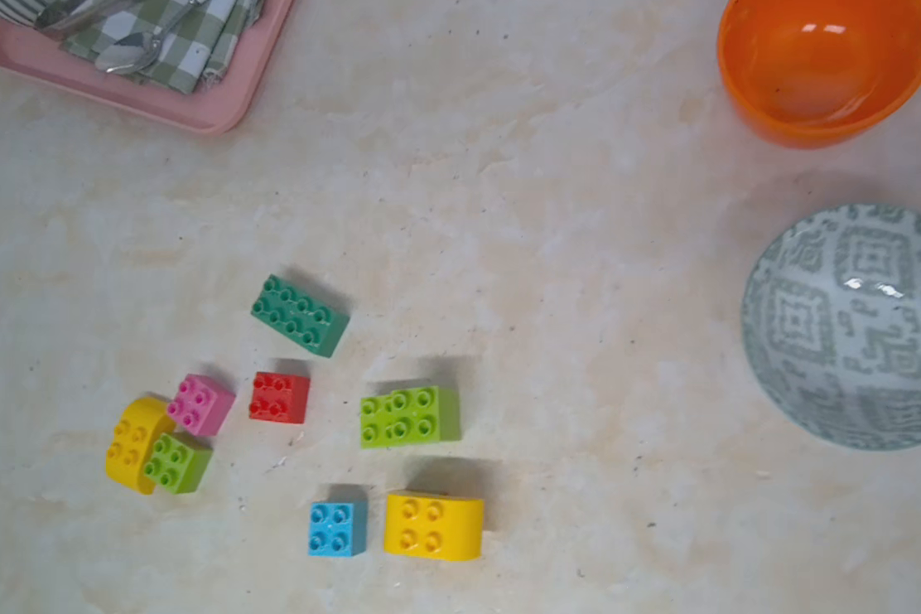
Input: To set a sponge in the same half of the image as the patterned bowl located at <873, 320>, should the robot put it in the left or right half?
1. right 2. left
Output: 1. right
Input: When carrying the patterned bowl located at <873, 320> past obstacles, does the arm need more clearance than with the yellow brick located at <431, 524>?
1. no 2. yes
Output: 2. yes
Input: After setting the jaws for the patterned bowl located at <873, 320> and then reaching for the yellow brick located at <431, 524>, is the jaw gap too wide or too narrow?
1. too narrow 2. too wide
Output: 2. too wide
